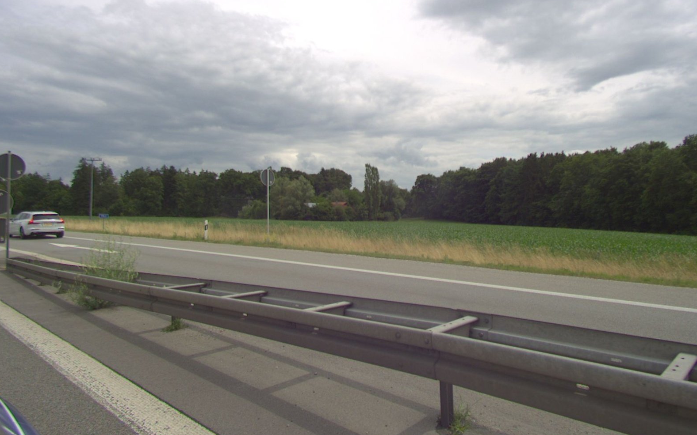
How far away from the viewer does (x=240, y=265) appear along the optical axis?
1223 cm

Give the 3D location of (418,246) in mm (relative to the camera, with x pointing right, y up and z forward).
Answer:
(4856, -1916, 30358)

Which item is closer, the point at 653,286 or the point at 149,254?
the point at 653,286

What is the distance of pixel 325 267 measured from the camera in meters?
11.9

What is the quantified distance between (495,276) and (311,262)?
17.3 feet

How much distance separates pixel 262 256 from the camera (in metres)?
14.9

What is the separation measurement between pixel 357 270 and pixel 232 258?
514 cm

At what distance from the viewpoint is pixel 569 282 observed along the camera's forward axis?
9.15 m

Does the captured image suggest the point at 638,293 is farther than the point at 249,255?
No

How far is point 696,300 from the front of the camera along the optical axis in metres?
7.32

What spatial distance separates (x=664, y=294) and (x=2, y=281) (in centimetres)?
1328

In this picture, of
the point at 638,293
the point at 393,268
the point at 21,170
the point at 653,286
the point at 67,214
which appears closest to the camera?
the point at 638,293

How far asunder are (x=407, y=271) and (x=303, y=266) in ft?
9.29

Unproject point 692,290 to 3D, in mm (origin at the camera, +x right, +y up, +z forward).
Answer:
(6506, -1347, 8153)

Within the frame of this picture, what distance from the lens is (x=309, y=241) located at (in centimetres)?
3641

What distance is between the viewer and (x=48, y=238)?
21.9 metres

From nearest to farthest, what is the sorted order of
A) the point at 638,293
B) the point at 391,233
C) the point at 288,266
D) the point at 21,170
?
1. the point at 638,293
2. the point at 288,266
3. the point at 21,170
4. the point at 391,233

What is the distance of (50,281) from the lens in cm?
838

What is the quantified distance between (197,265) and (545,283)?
9.08 meters

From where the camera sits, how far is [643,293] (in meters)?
7.93

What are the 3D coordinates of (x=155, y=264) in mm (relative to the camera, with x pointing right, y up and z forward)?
(-5435, -1293, 12692)

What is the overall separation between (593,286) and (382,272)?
468 centimetres

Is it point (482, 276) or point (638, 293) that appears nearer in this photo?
point (638, 293)
